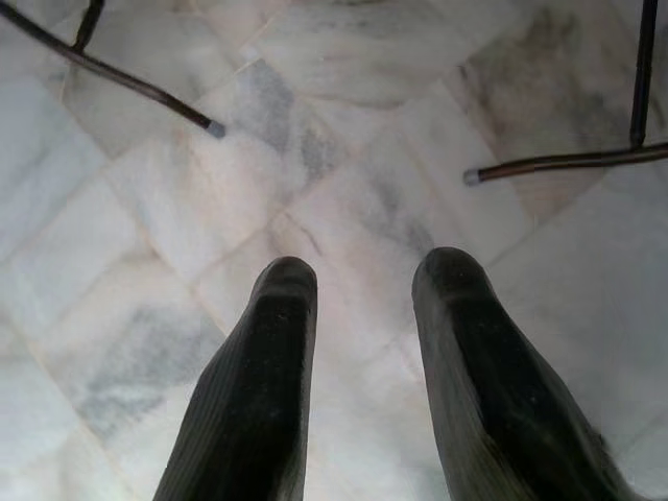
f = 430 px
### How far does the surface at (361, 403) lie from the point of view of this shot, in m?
0.644 metres

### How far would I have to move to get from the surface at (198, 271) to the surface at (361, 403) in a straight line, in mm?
334 millimetres

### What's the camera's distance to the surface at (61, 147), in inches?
30.4 inches

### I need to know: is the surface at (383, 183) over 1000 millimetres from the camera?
Nope

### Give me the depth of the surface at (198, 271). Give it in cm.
69.6 centimetres

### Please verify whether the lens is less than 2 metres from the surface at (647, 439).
Yep

